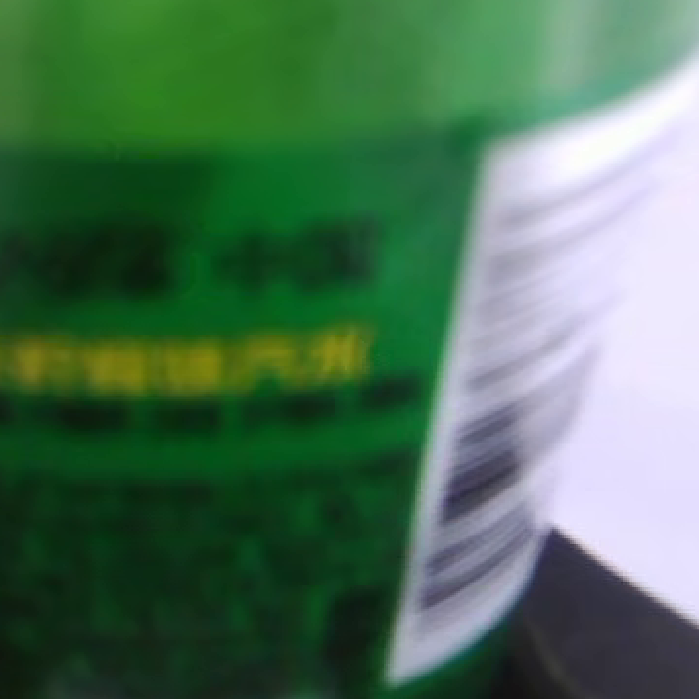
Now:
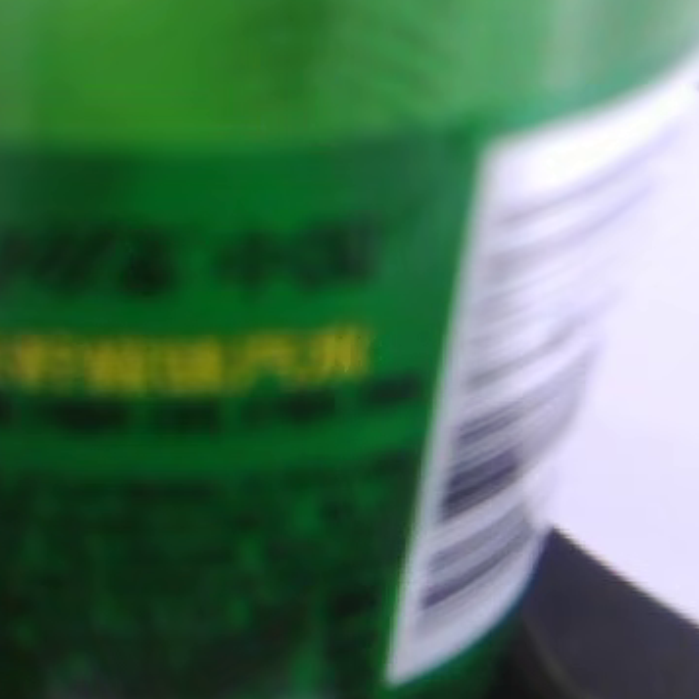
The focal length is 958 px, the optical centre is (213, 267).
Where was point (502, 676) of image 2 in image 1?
on the gripper
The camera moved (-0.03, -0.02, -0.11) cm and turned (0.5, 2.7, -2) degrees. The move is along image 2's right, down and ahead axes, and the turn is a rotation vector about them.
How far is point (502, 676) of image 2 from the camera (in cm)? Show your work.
In image 1: it moves with the camera, so can't triangulate
Estimated depth ≈ 6.6 cm
